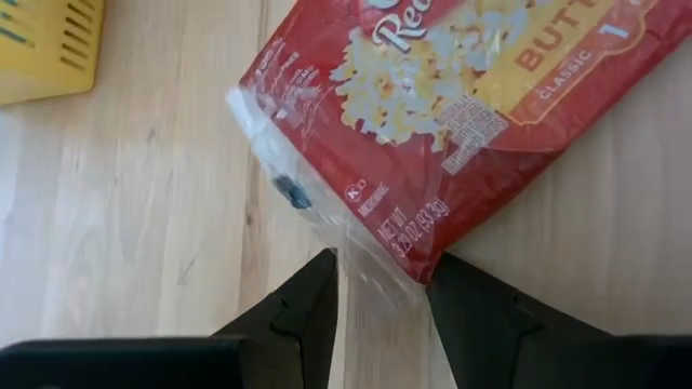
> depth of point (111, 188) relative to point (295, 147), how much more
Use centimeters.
6.0 cm
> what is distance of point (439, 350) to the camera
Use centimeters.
10.4 cm
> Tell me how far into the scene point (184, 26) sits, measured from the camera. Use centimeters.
15.9 cm
